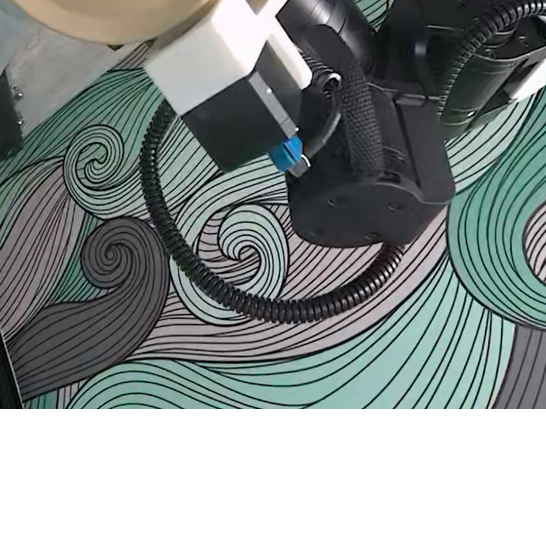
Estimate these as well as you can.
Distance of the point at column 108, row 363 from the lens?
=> 794 mm
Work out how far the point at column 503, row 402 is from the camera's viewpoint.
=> 678 mm
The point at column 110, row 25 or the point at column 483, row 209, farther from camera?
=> the point at column 483, row 209
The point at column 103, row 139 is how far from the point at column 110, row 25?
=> 752 mm
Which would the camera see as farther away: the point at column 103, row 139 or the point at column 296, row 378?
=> the point at column 103, row 139
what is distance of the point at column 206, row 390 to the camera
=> 754 mm
